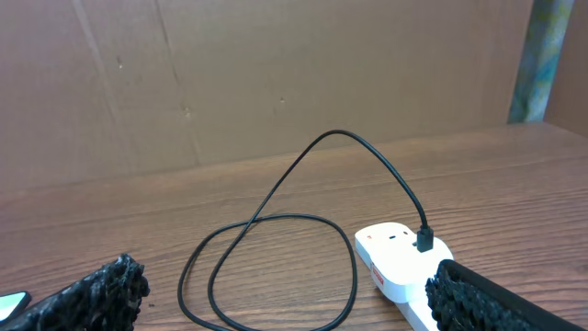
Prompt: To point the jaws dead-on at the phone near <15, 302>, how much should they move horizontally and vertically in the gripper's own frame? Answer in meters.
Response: 0.318 m to the left; 0.214 m down.

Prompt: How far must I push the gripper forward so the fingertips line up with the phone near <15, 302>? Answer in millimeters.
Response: About 169 mm.

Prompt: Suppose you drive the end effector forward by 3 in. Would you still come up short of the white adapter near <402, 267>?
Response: Yes.

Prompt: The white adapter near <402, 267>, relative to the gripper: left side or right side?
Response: Right.

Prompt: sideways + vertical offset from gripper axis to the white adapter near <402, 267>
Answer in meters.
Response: 0.097 m to the right; 0.119 m down.

